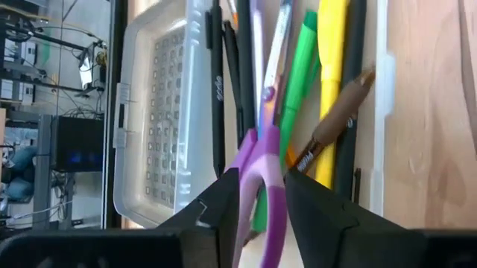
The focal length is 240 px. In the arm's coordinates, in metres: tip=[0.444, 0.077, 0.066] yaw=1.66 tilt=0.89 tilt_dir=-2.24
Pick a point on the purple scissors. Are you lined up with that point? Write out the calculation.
Purple scissors: pixel (261, 179)
Going straight down, the gripper lands at: (268, 178)
Offset right in the picture ≈ -0.009 m
Offset up in the picture ≈ 0.001 m
Picture right, in the arm's axes = (cos(yaw), sin(yaw)) = (cos(1.66), sin(1.66)) = (-0.089, 0.996)
Picture up, in the arm's axes = (-sin(yaw), cos(yaw)) = (-0.996, -0.089)
Move = offset right × picture right + offset up × picture up = -0.009 × (-0.089, 0.996) + 0.001 × (-0.996, -0.089) = (0.000, -0.009) m
Goal = tip + move = (0.444, 0.077) + (0.000, -0.009) = (0.444, 0.068) m
Length of the move = √(0.000² + (-0.009)²) = 0.009 m
Lined up (within 0.02 m)? 0.009 < 0.02, so yes
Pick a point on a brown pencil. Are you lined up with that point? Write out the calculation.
Brown pencil: pixel (332, 126)
Going straight down, the gripper lands at: (268, 178)
Offset right in the picture ≈ 0.021 m
Offset up in the picture ≈ 0.027 m
Picture right, in the arm's axes = (cos(yaw), sin(yaw)) = (cos(1.66), sin(1.66)) = (-0.089, 0.996)
Picture up, in the arm's axes = (-sin(yaw), cos(yaw)) = (-0.996, -0.089)
Move = offset right × picture right + offset up × picture up = 0.021 × (-0.089, 0.996) + 0.027 × (-0.996, -0.089) = (-0.029, 0.019) m
Goal = tip + move = (0.444, 0.077) + (-0.029, 0.019) = (0.415, 0.096) m
Length of the move = √((-0.029)² + 0.019²) = 0.035 m
Lined up (within 0.02 m)? 0.035 ≥ 0.02, so no
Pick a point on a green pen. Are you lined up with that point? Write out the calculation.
Green pen: pixel (298, 82)
Going straight down, the gripper lands at: (268, 178)
Offset right in the picture ≈ 0.004 m
Offset up in the picture ≈ 0.058 m
Picture right, in the arm's axes = (cos(yaw), sin(yaw)) = (cos(1.66), sin(1.66)) = (-0.089, 0.996)
Picture up, in the arm's axes = (-sin(yaw), cos(yaw)) = (-0.996, -0.089)
Move = offset right × picture right + offset up × picture up = 0.004 × (-0.089, 0.996) + 0.058 × (-0.996, -0.089) = (-0.058, -0.001) m
Goal = tip + move = (0.444, 0.077) + (-0.058, -0.001) = (0.386, 0.076) m
Length of the move = √((-0.058)² + (-0.001)²) = 0.058 m
Lined up (within 0.02 m)? 0.058 ≥ 0.02, so no
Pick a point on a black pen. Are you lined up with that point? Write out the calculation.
Black pen: pixel (218, 97)
Going straight down, the gripper lands at: (268, 178)
Offset right in the picture ≈ -0.062 m
Offset up in the picture ≈ 0.065 m
Picture right, in the arm's axes = (cos(yaw), sin(yaw)) = (cos(1.66), sin(1.66)) = (-0.089, 0.996)
Picture up, in the arm's axes = (-sin(yaw), cos(yaw)) = (-0.996, -0.089)
Move = offset right × picture right + offset up × picture up = -0.062 × (-0.089, 0.996) + 0.065 × (-0.996, -0.089) = (-0.059, -0.068) m
Goal = tip + move = (0.444, 0.077) + (-0.059, -0.068) = (0.385, 0.009) m
Length of the move = √((-0.059)² + (-0.068)²) = 0.090 m
Lined up (within 0.02 m)? 0.090 ≥ 0.02, so no
